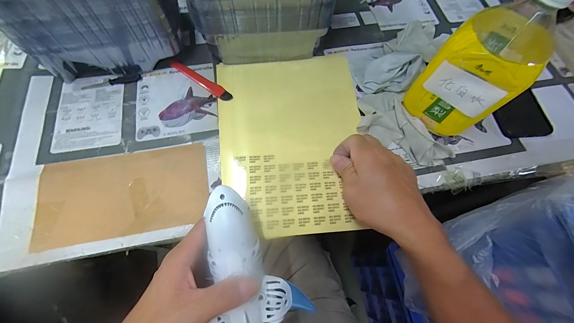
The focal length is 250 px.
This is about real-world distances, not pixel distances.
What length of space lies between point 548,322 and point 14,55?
0.83m

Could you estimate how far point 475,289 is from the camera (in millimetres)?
227

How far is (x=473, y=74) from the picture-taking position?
0.28 m

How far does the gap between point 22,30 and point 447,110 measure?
535mm

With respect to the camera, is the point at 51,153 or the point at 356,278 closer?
the point at 51,153

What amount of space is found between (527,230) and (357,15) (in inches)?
16.79

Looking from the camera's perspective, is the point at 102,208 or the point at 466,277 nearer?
the point at 466,277

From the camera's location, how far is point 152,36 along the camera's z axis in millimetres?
344

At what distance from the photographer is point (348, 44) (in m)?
0.45

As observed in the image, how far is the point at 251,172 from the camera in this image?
33.7cm

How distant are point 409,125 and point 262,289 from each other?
0.29 m

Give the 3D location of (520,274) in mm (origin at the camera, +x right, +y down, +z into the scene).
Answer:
(293, 142, 312)

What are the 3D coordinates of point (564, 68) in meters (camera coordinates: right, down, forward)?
(0.496, -0.166, 0.446)

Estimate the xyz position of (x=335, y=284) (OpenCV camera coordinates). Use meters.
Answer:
(0.093, 0.235, 0.476)

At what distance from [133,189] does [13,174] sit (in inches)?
6.13

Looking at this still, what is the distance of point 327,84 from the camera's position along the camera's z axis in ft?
1.32

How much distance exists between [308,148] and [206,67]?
21.9 centimetres

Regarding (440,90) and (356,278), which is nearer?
(440,90)

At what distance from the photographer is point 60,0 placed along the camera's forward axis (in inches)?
11.03

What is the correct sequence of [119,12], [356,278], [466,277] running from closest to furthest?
[466,277] < [119,12] < [356,278]

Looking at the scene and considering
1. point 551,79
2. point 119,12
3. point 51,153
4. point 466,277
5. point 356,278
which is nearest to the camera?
point 466,277

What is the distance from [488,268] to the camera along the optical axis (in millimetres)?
346

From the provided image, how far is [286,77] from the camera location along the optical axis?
1.334ft
